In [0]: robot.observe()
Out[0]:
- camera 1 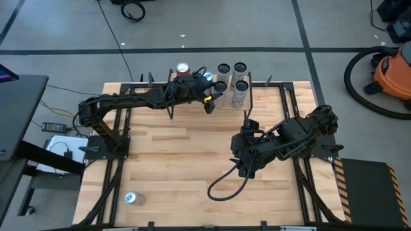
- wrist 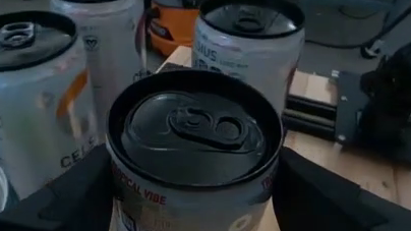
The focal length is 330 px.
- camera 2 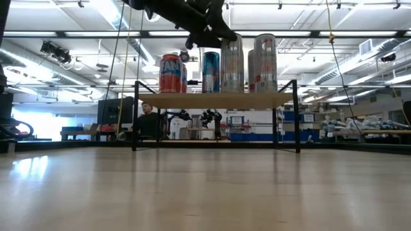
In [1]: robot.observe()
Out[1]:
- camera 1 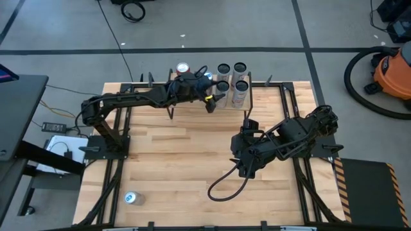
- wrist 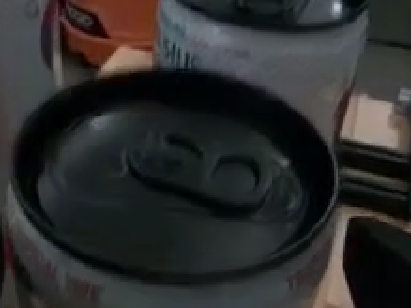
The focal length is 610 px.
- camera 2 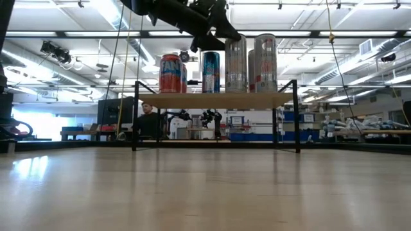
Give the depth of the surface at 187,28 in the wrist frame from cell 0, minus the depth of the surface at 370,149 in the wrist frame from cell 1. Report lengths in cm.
150.2 centimetres
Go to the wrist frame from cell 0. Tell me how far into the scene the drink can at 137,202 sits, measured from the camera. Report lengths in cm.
9.0 centimetres
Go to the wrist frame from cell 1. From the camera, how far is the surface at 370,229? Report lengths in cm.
10.3 centimetres
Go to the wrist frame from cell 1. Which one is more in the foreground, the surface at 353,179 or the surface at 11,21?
the surface at 11,21
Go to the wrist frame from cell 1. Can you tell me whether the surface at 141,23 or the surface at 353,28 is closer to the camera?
the surface at 353,28
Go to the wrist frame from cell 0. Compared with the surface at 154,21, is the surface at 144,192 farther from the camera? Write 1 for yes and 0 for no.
0
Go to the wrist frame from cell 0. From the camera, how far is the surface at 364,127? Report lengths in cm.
53.1 centimetres
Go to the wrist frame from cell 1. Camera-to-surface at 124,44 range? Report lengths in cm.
211.2 centimetres
